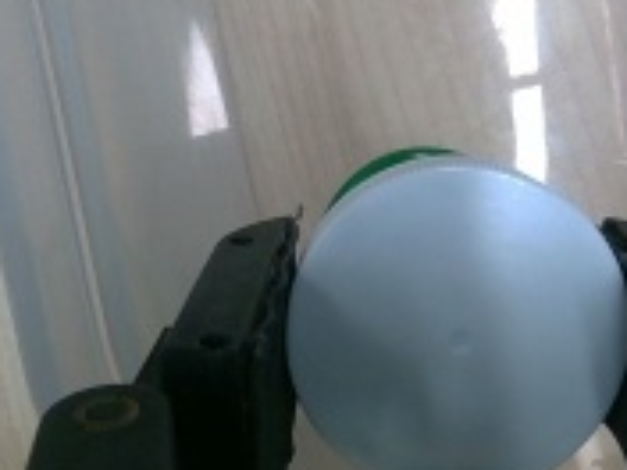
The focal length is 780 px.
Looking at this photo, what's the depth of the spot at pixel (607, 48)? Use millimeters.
~165 millimeters.
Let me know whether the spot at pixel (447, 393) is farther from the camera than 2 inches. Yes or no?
Yes.
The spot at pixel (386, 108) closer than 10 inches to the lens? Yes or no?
Yes.
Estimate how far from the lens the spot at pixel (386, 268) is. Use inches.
~3.3 inches.
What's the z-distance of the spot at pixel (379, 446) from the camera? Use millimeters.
~86 millimeters.
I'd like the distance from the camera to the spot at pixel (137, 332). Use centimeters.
~18.1 centimeters.
